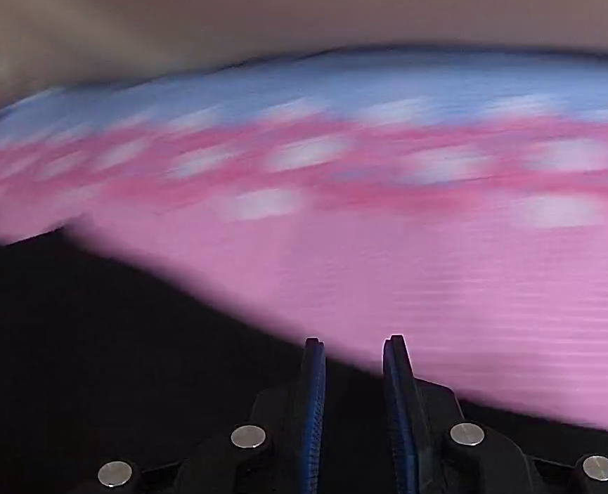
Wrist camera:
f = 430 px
If I'm looking through this camera, how far away is the point at (129, 225) in inches? Round it. Say it as you would aloud.
twelve inches
Is the separation between the point at (456, 68) and the camera under 30 inches?
yes
Camera-to-point at (597, 169) range in inches? Round it. Say it as you would aloud.
nine inches
